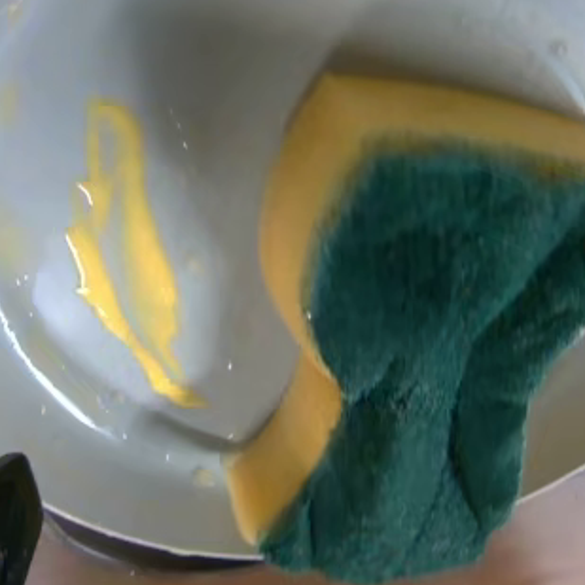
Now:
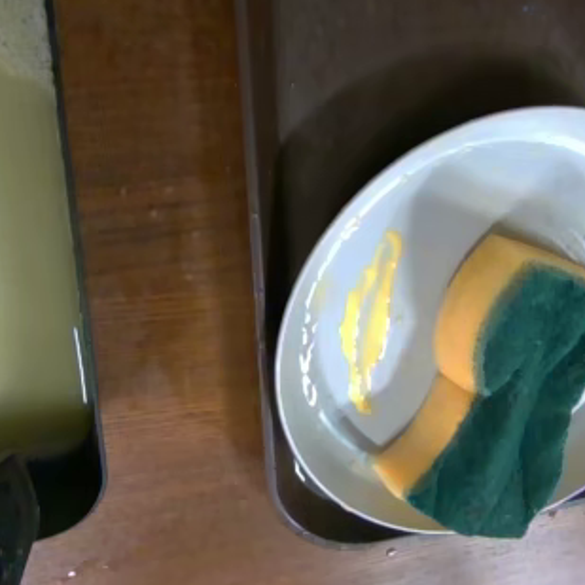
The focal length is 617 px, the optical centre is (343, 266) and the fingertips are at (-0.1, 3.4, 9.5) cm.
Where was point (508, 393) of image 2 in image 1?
[388, 399]
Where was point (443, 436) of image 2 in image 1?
[312, 449]
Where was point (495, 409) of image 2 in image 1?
[375, 420]
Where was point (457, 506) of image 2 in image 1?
[345, 555]
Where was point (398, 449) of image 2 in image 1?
[260, 453]
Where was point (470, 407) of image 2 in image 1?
[341, 410]
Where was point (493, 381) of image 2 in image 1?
[349, 385]
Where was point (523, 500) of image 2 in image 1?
[470, 512]
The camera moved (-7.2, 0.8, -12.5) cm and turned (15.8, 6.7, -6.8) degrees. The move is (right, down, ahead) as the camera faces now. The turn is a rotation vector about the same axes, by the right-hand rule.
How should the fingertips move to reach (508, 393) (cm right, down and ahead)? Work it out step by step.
In image 1: (388, 399)
Lens distortion: small
Without the rotation = (388, 399) rotated by (-15.8, -6.7, 6.8) degrees = (288, 594)
Disparity in x = 288 - 508 = -220 px
Pixels from centre = 288 - 343 = -55 px
Depth = (focal length * move right - pixels from centre * move ahead) / disparity = (617 * (-7.2) - (-55) * (-12.5)) / (-220) = (-4442.4 - 687.5) / (-220) = -5129.9 / (-220) = 23.3 cm
Right of the camera = (x - centre x) * depth / focal length = (508 - 343) * 23.3 / 617 = 6.2 cm
Down from the camera = (y - centre y) * depth / focal length = (393 - 266) * 23.3 / 617 = 4.8 cm
Offset = (right, down, depth) - fingertips = (6.2, 4.8, 23.3) - (-0.1, 3.4, 9.5) = (6.3, 1.4, 13.8) cm
Between the fingers? no
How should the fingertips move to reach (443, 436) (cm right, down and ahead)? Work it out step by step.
In image 1: (312, 449)
Lens distortion: small
Without the rotation = (312, 449) rotated by (-15.8, -6.7, 6.8) degrees = (193, 650)
Disparity in x = 193 - 443 = -250 px
Pixels from centre = 193 - 343 = -150 px
Depth = (focal length * move right - pixels from centre * move ahead) / disparity = (617 * (-7.2) - (-150) * (-12.5)) / (-250) = (-4442.4 - 1875) / (-250) = -6317.4 / (-250) = 25.3 cm
Right of the camera = (x - centre x) * depth / focal length = (443 - 343) * 25.3 / 617 = 4.1 cm
Down from the camera = (y - centre y) * depth / focal length = (436 - 266) * 25.3 / 617 = 7.0 cm
Offset = (right, down, depth) - fingertips = (4.1, 7.0, 25.3) - (-0.1, 3.4, 9.5) = (4.2, 3.6, 15.8) cm
Between the fingers? no
